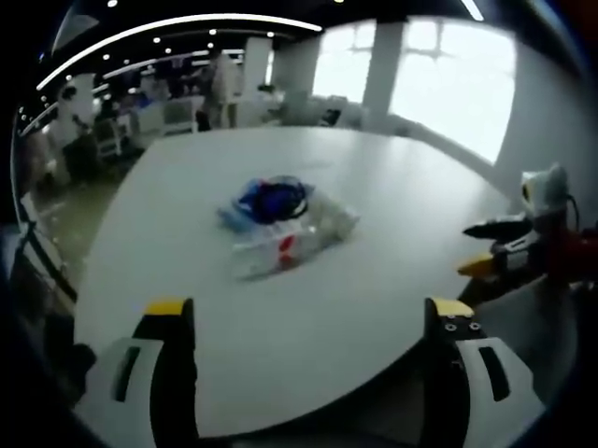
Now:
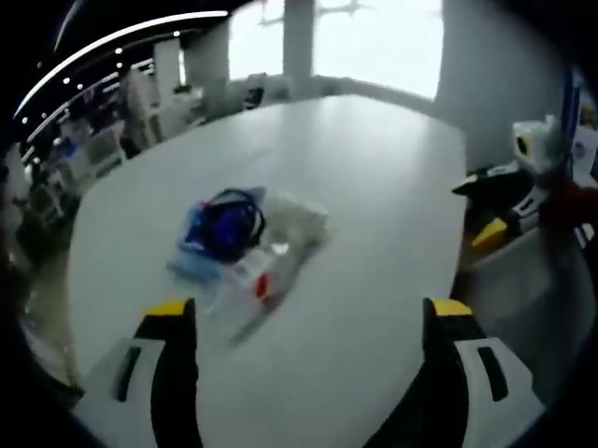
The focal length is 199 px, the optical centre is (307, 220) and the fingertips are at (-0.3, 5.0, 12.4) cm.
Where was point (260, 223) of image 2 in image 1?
[303, 207]
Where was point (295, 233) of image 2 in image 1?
[326, 224]
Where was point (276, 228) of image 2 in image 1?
[313, 215]
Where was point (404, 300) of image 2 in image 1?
[407, 304]
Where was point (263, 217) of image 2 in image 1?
[307, 205]
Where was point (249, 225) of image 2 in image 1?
[293, 205]
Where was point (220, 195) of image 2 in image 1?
[278, 178]
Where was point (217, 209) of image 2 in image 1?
[272, 187]
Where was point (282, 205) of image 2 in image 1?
[324, 201]
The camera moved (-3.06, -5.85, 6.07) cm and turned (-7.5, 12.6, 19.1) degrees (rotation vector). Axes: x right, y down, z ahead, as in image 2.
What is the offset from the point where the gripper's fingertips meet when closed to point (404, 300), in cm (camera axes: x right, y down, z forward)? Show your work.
Match in image 1: (407, 304)
Lens distortion: too large to triangulate
Estimated depth: about 24.0 cm
Right of the camera: about 13.7 cm
Down from the camera: about 11.3 cm
From the fingertips = (right, down, depth) - fingertips = (13.7, 11.3, 24.0) - (-0.3, 5.0, 12.4) = (14.0, 6.3, 11.6) cm
If I closed now, would that point be between the fingertips? no
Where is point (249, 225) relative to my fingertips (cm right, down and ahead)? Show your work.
Match in image 1: (293, 205)
Lens distortion: small
With the camera's turn undone = (293, 205) rotated by (7.5, -12.6, -19.1) degrees = (239, 191)
Parallax in y = 191 - 225 = -34 px
Pixels from centre = 191 - 220 = -29 px
Depth = (focal length * move down - pixels from centre * move ahead) / parallax = (199 * (-5.85) - (-29) * 6.07) / (-34) = (-1164.15 - (-176.03)) / (-34) = -988.12 / (-34) = 29.1 cm
Right of the camera: about -8.8 cm
Down from the camera: about 0.8 cm
From the fingertips = (right, down, depth) - fingertips = (-8.8, 0.8, 29.1) - (-0.3, 5.0, 12.4) = (-8.5, -4.2, 16.7) cm
If I closed now, would that point be between the fingertips? no
